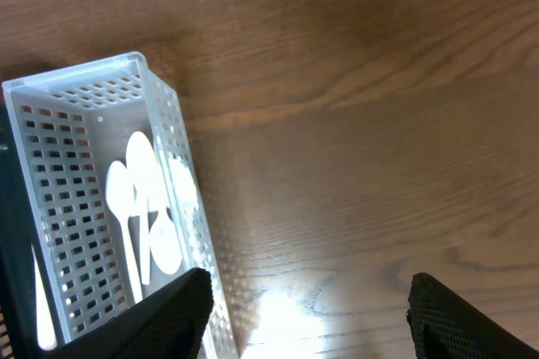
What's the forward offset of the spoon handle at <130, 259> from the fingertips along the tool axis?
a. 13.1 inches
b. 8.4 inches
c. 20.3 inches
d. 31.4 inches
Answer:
b
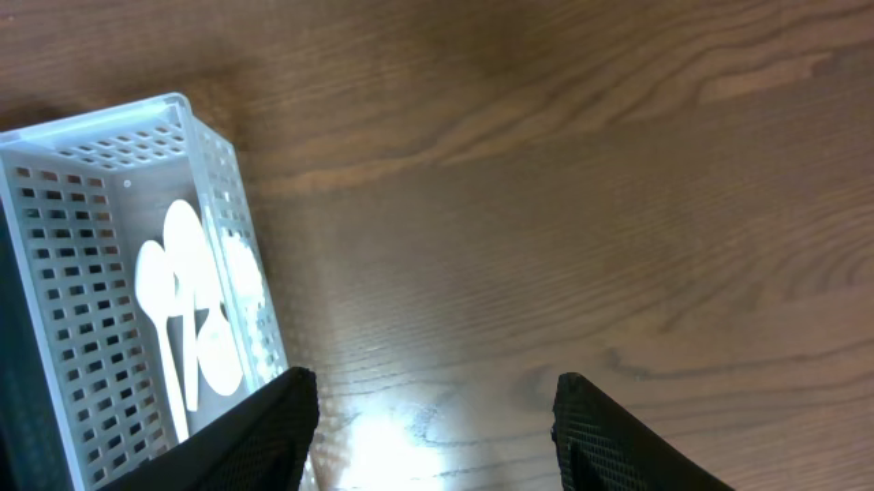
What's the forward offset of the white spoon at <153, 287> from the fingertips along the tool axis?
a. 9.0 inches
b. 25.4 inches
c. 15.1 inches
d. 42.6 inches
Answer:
a
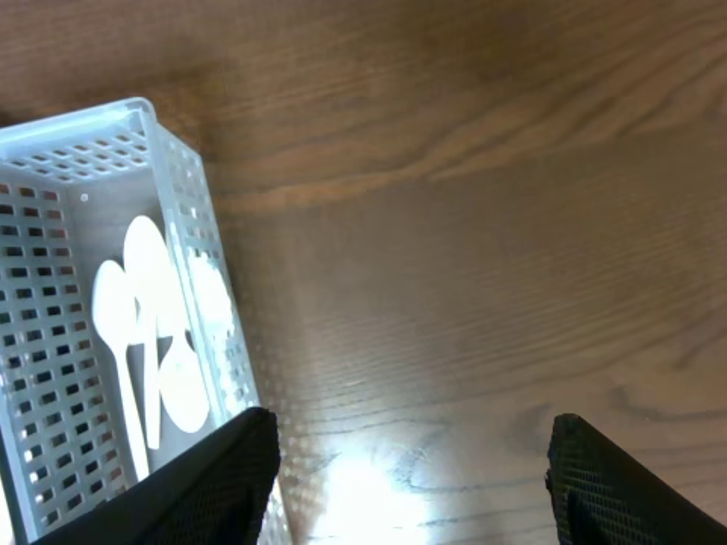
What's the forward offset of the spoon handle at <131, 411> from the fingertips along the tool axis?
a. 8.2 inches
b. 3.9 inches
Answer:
a
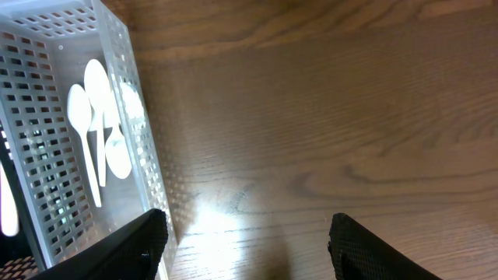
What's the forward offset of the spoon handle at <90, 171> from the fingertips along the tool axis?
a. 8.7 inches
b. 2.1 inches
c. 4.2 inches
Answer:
a
